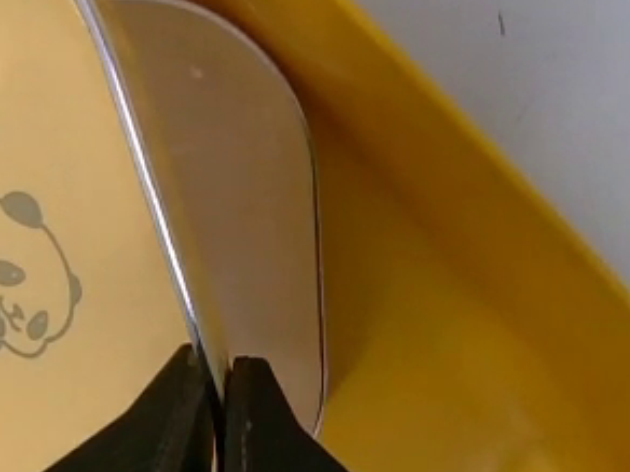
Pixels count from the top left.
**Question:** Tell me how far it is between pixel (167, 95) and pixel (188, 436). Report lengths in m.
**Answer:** It's about 0.117m.

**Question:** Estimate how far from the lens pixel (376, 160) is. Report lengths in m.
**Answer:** The depth is 0.221m.

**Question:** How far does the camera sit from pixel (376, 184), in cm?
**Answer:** That's 24.2cm.

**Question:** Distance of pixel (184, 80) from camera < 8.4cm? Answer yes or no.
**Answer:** no

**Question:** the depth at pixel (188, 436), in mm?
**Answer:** Roughly 101mm from the viewpoint.

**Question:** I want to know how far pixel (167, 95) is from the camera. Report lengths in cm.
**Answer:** The depth is 20.0cm.

